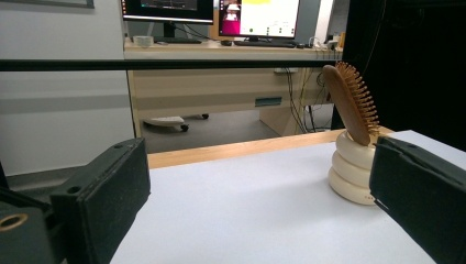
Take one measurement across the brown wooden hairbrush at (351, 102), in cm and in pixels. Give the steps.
Physical size ≈ 4.4 cm
Edge pixels: (338, 109), (368, 94)
Size in the image = √((368 - 338)² + (109 - 94)²) = 34 px
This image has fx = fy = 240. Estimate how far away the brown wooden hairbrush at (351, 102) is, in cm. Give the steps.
Distance = focal length × physical size / size in the image = 240 × 4.4 / 34 = 31.1 cm
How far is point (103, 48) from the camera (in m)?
1.22
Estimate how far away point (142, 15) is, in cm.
156.1
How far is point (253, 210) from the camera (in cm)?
35.9
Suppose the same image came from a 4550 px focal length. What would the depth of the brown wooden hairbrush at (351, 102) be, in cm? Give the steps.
Distance = focal length × physical size / size in the image = 4550 × 4.4 / 34 = 588.8 cm
